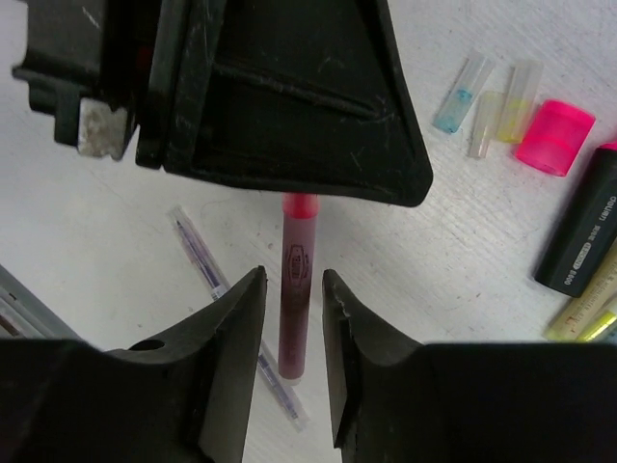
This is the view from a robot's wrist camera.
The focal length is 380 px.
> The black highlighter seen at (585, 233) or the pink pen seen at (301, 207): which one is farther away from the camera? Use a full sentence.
Comparing the black highlighter seen at (585, 233) with the pink pen seen at (301, 207), the object at greater depth is the black highlighter.
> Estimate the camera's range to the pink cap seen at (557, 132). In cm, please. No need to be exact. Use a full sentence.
The depth of the pink cap seen at (557, 132) is 18 cm.
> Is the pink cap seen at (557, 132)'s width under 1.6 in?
yes
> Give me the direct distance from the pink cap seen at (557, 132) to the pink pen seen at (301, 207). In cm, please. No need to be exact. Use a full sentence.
The distance of the pink cap seen at (557, 132) from the pink pen seen at (301, 207) is about 14 cm.
